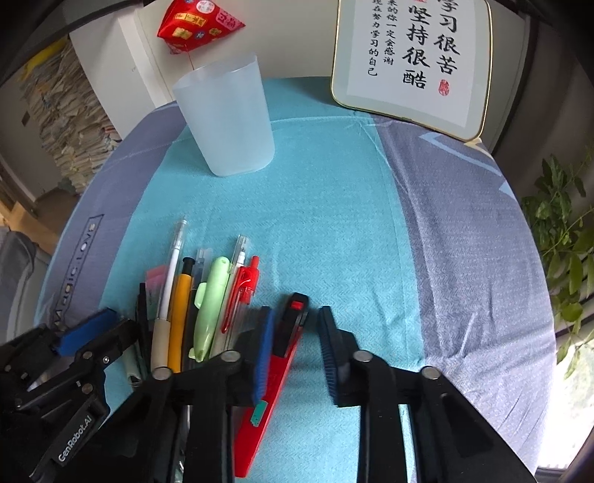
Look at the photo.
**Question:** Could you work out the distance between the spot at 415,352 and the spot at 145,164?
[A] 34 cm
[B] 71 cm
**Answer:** [A] 34 cm

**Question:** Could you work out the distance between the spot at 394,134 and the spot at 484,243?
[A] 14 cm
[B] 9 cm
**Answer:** [A] 14 cm

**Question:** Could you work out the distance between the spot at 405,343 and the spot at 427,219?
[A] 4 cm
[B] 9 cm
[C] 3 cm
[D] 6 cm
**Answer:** [B] 9 cm

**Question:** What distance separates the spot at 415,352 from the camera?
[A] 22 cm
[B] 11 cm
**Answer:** [B] 11 cm

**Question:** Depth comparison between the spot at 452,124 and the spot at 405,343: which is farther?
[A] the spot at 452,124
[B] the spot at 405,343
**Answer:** [A] the spot at 452,124

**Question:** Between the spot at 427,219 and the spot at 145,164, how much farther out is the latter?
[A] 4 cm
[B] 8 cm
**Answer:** [B] 8 cm

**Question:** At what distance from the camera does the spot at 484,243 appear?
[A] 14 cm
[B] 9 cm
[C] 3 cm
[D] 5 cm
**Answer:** [A] 14 cm

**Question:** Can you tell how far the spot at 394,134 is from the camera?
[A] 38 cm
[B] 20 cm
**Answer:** [B] 20 cm

